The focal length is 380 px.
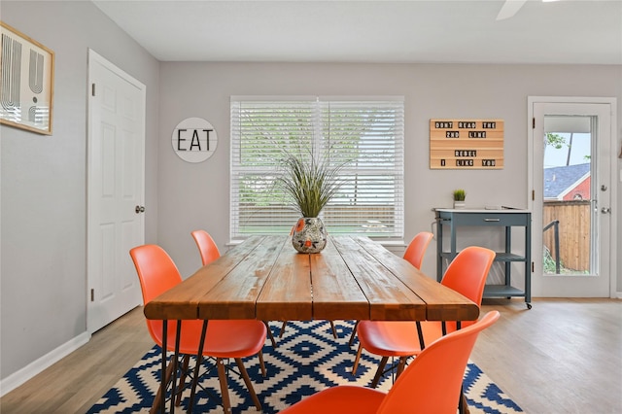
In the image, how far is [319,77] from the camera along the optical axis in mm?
4164

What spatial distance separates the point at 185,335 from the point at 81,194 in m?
1.70

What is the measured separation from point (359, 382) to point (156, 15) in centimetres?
311

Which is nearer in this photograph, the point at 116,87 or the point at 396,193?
the point at 116,87

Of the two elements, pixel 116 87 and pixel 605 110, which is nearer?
pixel 116 87

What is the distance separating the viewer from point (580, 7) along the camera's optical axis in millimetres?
2973

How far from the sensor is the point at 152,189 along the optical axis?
4004 mm

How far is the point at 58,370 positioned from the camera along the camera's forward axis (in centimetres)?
232

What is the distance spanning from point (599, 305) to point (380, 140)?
9.10ft

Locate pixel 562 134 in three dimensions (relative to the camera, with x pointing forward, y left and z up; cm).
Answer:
(421, -276, 80)

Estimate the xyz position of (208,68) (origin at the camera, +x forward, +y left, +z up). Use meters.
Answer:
(4.16, 1.11, 1.51)

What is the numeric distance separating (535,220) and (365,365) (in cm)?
290

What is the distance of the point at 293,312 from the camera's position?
3.51ft

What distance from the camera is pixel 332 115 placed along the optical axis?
13.7 feet

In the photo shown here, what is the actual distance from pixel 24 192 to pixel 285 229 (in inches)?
97.0

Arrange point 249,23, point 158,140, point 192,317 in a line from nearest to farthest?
point 192,317
point 249,23
point 158,140

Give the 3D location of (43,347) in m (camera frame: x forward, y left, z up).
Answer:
(2.36, 1.65, -0.87)

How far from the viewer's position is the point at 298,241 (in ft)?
6.58

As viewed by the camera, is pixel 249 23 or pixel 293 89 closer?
pixel 249 23

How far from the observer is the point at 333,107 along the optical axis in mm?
4160

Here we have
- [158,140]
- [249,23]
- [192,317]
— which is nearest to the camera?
[192,317]

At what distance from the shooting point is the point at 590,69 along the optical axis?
13.7 feet

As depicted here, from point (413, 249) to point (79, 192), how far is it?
7.76 feet
